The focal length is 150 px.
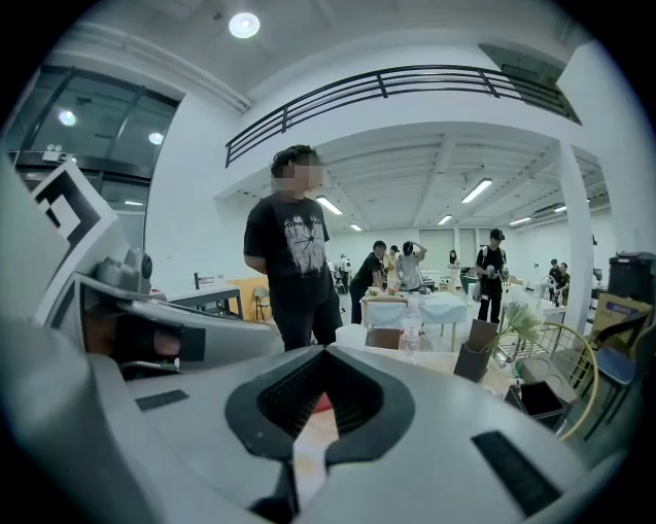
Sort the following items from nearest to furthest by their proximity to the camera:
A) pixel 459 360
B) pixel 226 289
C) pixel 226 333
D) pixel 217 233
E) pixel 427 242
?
pixel 226 333 → pixel 459 360 → pixel 226 289 → pixel 217 233 → pixel 427 242

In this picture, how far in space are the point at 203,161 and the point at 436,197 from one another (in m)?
5.155

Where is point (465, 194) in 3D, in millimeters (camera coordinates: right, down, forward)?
(3328, -1670, 2863)

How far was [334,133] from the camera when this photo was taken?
1.449m

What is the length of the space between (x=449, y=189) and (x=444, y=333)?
10.089 feet

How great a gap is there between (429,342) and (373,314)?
1.018 meters

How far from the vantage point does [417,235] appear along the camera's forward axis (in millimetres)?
4560

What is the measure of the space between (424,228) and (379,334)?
462.5 cm

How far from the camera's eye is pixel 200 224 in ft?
7.272

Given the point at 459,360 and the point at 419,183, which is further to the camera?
the point at 419,183

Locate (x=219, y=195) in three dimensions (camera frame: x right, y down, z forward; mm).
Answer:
(-1970, -1237, 2387)

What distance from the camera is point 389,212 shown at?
14.676ft

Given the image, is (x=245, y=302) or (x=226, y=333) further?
(x=245, y=302)

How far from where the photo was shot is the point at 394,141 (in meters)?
1.715

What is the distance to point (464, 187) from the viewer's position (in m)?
2.634

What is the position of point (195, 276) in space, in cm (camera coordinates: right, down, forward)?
(-137.2, 14.0, 131.2)

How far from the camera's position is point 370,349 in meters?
0.530

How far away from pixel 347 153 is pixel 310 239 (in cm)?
198.6

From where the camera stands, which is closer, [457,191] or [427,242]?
[457,191]

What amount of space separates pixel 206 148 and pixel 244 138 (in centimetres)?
77.1

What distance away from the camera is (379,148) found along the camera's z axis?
1.892 metres

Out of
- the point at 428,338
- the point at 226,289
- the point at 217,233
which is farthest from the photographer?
the point at 217,233

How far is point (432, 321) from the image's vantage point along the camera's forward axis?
160.8 centimetres
